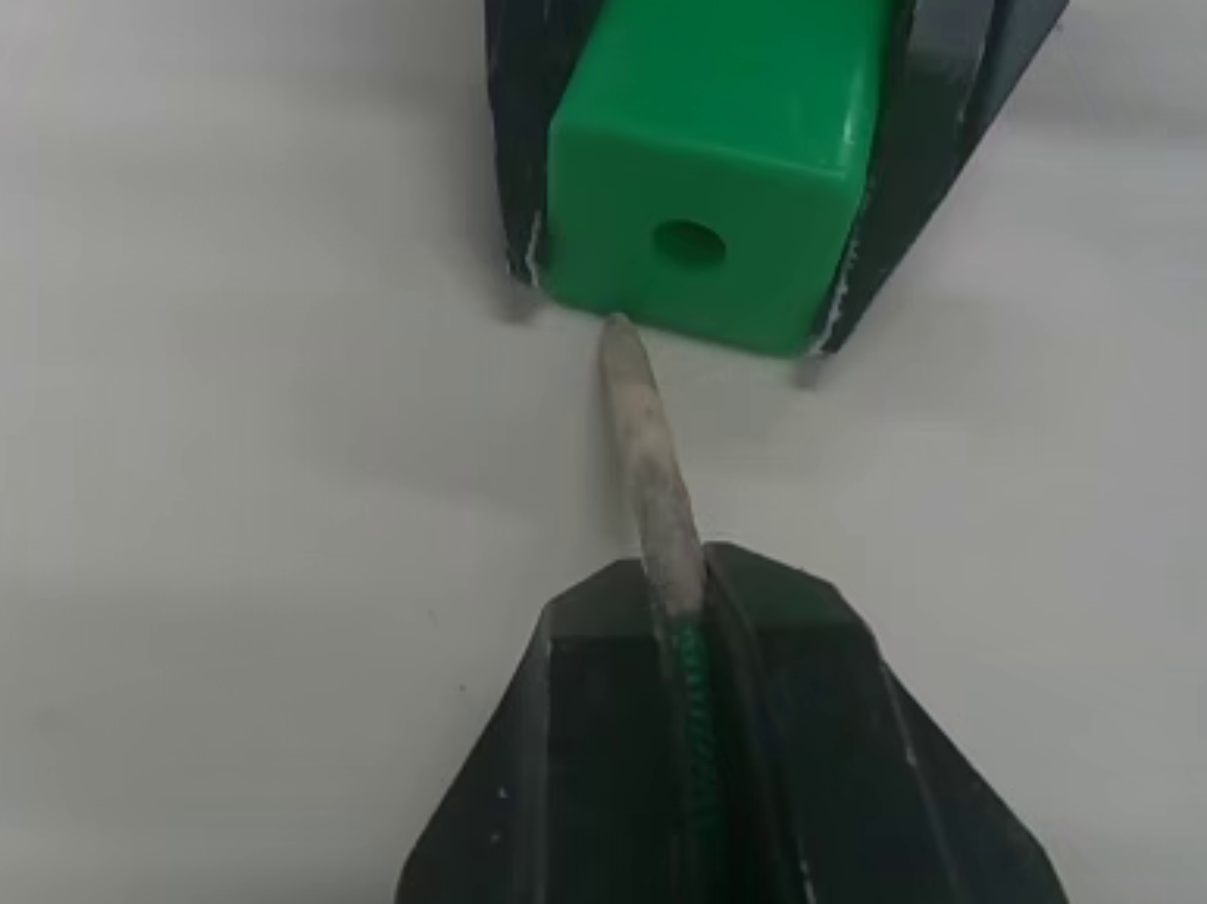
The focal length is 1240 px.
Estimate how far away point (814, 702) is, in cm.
7.0
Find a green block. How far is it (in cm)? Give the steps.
Position in the image: (714, 117)
Edges: (564, 101), (865, 174)
Span in pixels = sqrt((865 - 564)^2 + (174 - 101)^2) = 310 px
Actual span: about 2.9 cm
Distance = focal length * actual span / span in pixels = 1240 * 2.9 / 310 = 11.6 cm
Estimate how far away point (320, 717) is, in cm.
11.2
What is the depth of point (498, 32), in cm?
12.3
